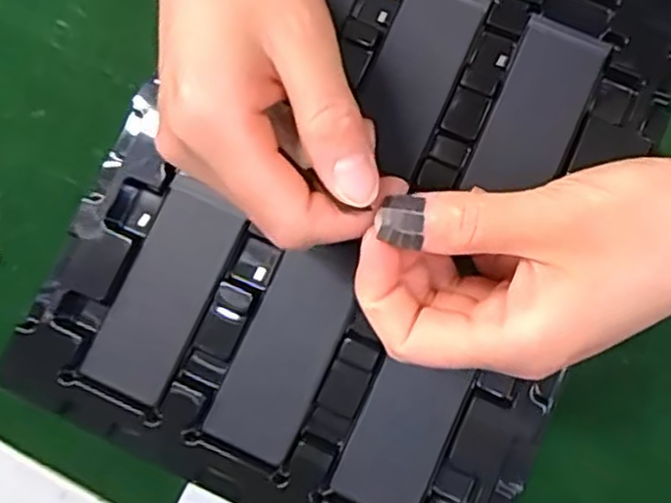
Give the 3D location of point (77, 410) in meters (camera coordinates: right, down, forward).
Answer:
(-0.105, 0.065, 0.315)

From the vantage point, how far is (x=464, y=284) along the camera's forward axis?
26.0cm

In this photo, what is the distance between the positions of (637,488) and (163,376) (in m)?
0.20

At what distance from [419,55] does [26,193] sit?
18.7 centimetres

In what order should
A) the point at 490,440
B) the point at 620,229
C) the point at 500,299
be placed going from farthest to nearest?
1. the point at 490,440
2. the point at 500,299
3. the point at 620,229

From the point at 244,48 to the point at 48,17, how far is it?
173 mm

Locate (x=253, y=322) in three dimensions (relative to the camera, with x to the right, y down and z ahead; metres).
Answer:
(-0.032, 0.029, 0.306)

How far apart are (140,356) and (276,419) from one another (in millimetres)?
64

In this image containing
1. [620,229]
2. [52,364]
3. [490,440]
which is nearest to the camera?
[620,229]

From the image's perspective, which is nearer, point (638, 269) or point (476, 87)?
point (638, 269)

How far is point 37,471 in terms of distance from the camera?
1.051 feet

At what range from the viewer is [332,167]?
22.0 centimetres

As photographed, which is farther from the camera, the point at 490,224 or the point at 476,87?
the point at 476,87

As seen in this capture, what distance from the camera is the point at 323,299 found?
303 mm

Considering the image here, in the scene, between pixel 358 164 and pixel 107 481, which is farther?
pixel 107 481

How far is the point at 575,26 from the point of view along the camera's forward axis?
0.973 feet

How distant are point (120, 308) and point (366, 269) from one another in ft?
0.44

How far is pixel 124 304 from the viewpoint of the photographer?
1.040 ft

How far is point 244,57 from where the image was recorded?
0.702ft

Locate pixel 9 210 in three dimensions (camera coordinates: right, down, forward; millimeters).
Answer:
(-143, -20, 335)

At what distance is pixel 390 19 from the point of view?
0.31 m

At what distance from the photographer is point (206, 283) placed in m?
0.31

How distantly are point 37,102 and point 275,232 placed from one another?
178mm
